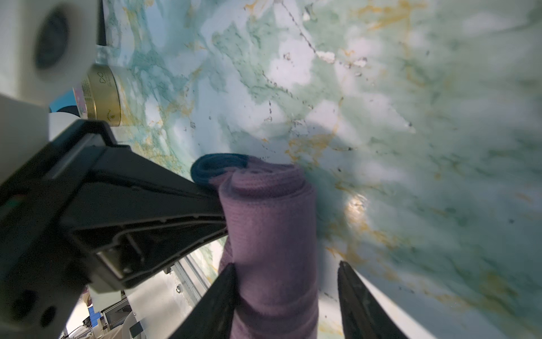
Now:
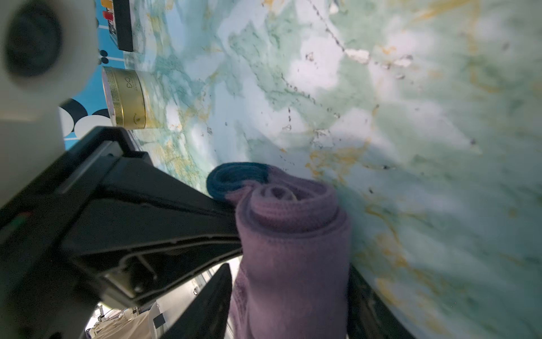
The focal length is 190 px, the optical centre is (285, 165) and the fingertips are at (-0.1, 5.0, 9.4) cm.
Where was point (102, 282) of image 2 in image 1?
[94, 259]
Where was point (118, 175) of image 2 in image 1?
[107, 162]
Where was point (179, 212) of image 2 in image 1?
[167, 194]
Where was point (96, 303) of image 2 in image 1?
[84, 284]
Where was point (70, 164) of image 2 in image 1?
[56, 153]
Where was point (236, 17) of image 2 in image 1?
[219, 18]
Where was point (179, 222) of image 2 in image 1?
[167, 203]
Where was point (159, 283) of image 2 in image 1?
[146, 265]
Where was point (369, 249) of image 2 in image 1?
[339, 219]
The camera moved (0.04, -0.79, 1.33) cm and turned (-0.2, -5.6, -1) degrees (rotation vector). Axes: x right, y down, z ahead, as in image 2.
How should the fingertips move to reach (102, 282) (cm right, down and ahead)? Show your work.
In image 1: (94, 259)
Lens distortion: small
Without the rotation = (94, 259) rotated by (0.2, 5.6, 1) degrees = (127, 247)
Disparity in y = 247 - 282 = -35 px
Pixels from centre = 247 - 165 = 82 px
Depth = (focal length · move down - pixels from centre · move ahead) / disparity = (190 · (-0.79) - 82 · 1.33) / (-35) = (-150.1 - 109.06) / (-35) = -259.16 / (-35) = 7.4 cm
Right of the camera ≈ -7.2 cm
Down from the camera ≈ 4.3 cm
Offset = (right, down, depth) - fingertips = (-7.2, 4.3, 7.4) - (-0.1, 5.0, 9.4) = (-7.1, -0.7, -2.0) cm
Is that point where the fingertips would close? no
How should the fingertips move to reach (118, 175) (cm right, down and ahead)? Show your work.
In image 1: (107, 162)
Lens distortion: small
Without the rotation = (107, 162) rotated by (0.2, 5.6, 1) degrees = (139, 159)
Disparity in x = 139 - 118 = 21 px
Pixels from centre = 139 - 285 = -146 px
Depth = (focal length · move right - pixels from centre · move ahead) / disparity = (190 · 0.04 - (-146) · 1.33) / 21 = (7.6 - (-194.18)) / 21 = 201.78 / 21 = 9.6 cm
Right of the camera = (x - centre x) · depth / focal length = (118 - 285) · 9.6 / 190 = -8.4 cm
Down from the camera = (y - centre y) · depth / focal length = (175 - 165) · 9.6 / 190 = 0.5 cm
Offset = (right, down, depth) - fingertips = (-8.4, 0.5, 9.6) - (-0.1, 5.0, 9.4) = (-8.3, -4.5, 0.2) cm
Is that point where the fingertips would close? no
